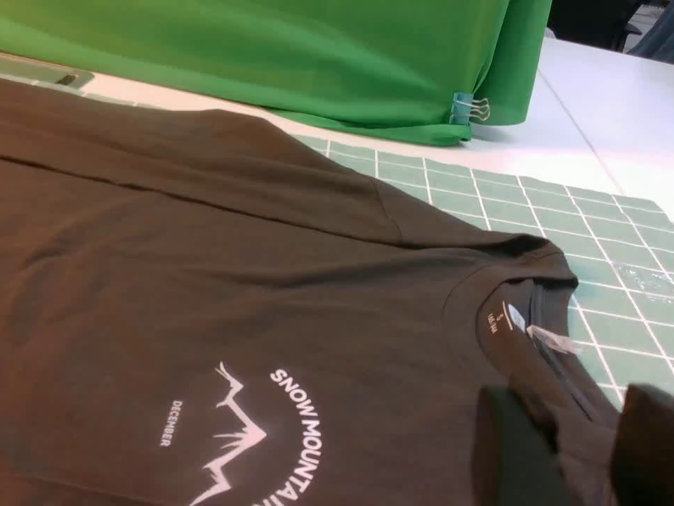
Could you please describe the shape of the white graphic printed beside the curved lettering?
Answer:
It is a jagged line shaped like mountain peaks.
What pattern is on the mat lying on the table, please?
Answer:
White grid lines
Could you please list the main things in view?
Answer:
Shirt, gridded mat, green cloth, binder clip, gripper fingers
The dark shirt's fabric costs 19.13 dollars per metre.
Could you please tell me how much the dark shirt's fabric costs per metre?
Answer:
The dark shirt's fabric costs 19.13 dollars per metre.
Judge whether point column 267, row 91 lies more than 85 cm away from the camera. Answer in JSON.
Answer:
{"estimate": false}
